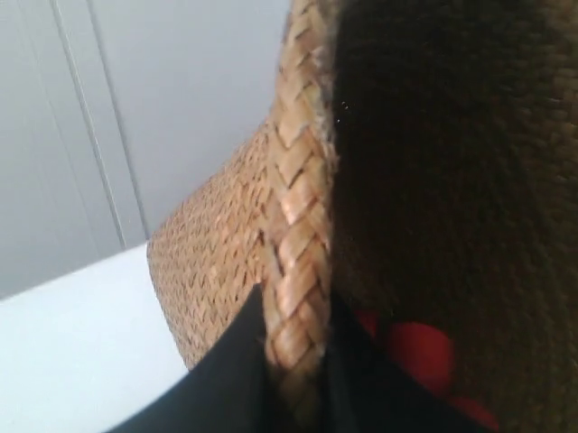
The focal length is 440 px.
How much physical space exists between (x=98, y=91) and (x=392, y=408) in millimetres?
627

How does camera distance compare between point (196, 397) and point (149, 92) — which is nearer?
point (196, 397)

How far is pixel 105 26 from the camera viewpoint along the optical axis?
57.3 centimetres

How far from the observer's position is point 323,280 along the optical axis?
78 millimetres

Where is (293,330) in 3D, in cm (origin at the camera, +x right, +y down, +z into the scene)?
(0.1, 2.3, 7.5)

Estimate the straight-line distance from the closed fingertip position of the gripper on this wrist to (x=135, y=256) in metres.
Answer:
0.636

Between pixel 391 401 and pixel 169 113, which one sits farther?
pixel 169 113

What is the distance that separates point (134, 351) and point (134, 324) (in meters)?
0.045

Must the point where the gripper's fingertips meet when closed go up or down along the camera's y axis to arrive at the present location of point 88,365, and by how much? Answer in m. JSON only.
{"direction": "down", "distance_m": 0.170}

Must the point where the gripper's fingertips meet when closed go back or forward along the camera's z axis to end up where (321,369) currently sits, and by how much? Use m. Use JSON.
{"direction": "back", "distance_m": 0.043}

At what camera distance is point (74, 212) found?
2.161 feet

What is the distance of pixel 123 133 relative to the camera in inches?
25.51

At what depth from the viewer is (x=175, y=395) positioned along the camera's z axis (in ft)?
0.223

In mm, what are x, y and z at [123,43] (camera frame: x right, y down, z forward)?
(-217, -202, 593)

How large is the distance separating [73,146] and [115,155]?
0.057 m

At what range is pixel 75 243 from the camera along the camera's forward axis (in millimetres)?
678

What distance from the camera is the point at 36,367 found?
53.4 centimetres

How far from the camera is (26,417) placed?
0.481m

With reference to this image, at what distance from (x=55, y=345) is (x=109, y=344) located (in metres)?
0.068

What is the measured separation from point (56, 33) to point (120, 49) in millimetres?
76

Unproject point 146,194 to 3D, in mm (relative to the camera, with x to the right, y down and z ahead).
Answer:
(-225, -3, 713)

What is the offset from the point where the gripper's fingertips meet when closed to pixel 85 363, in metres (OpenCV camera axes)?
(-0.244, 0.168, 0.419)

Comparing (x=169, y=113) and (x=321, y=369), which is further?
(x=169, y=113)

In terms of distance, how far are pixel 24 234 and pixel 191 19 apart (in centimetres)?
38.3

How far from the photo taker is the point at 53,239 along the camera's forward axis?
658mm
